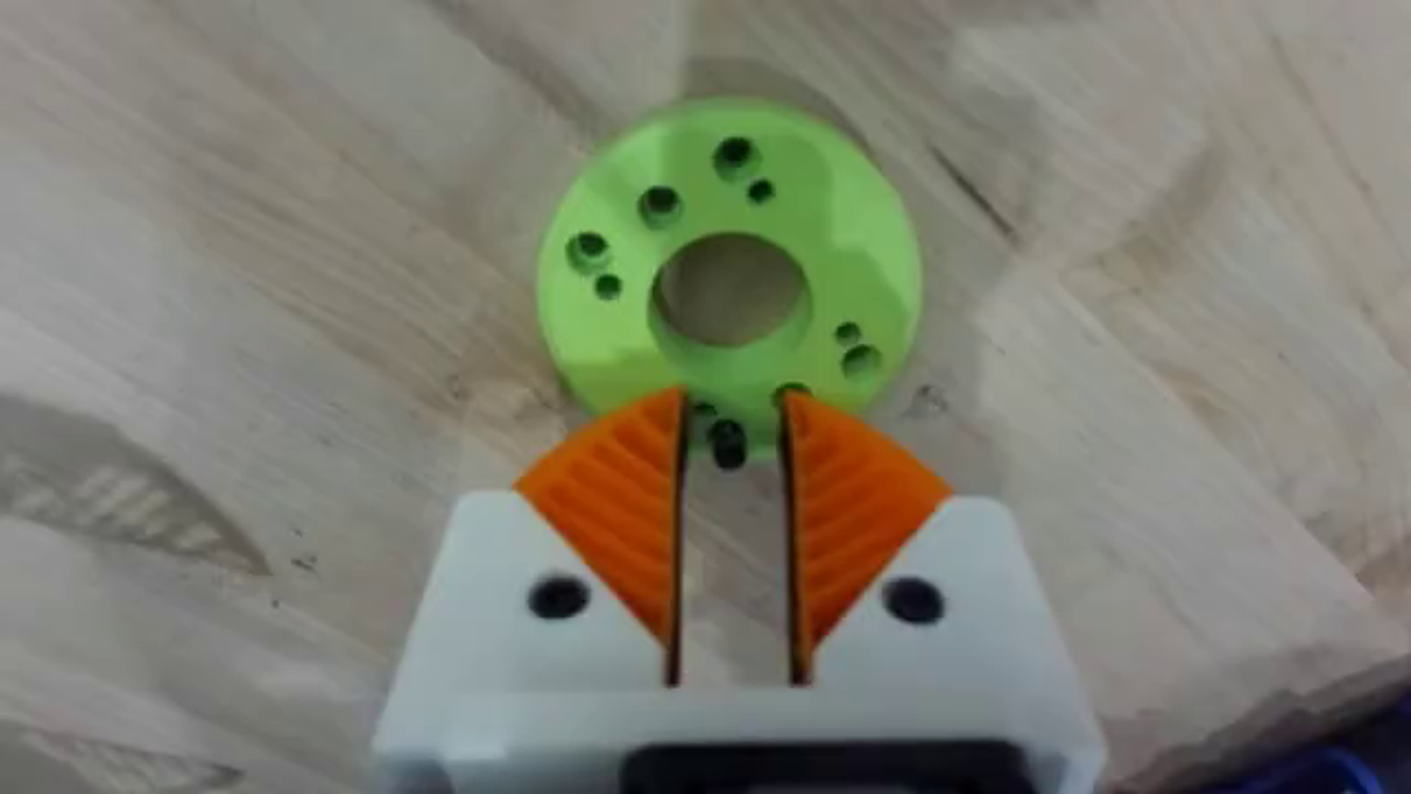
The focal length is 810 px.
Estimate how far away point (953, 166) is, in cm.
18.8
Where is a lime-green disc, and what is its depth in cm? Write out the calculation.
Location: (733, 166)
Edges: (551, 221), (915, 321)
Apparent size = √((915 - 551)² + (321 - 221)²) = 377 px
True size ≈ 9.5 cm
Depth = focal length × true size / apparent size = 810 × 9.5 / 377 = 20.4 cm
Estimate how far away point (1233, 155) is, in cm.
18.8
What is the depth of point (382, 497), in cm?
23.3
